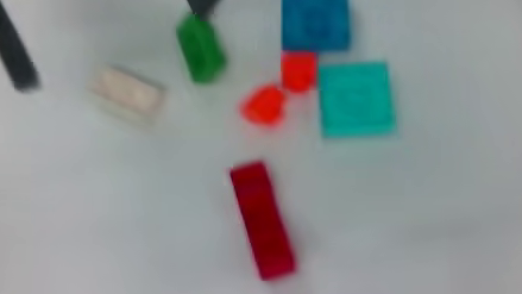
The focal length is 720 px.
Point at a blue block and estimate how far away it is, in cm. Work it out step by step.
Location: (314, 10)
Endpoints: (282, 19), (350, 19)
Apparent size = 350 - 282 = 68 px
Actual size ≈ 3.2 cm
Distance from the camera = focal length × actual size / apparent size = 720 × 3.2 / 68 = 33.9 cm
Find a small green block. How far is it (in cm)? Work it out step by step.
Location: (202, 54)
Endpoints: (190, 15), (213, 80)
Apparent size = √((213 - 190)² + (80 - 15)²) = 69 px
Actual size ≈ 3.3 cm
Distance from the camera = focal length × actual size / apparent size = 720 × 3.3 / 69 = 34.4 cm
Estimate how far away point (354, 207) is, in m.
0.307
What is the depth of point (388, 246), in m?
0.299
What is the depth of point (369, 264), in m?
0.296
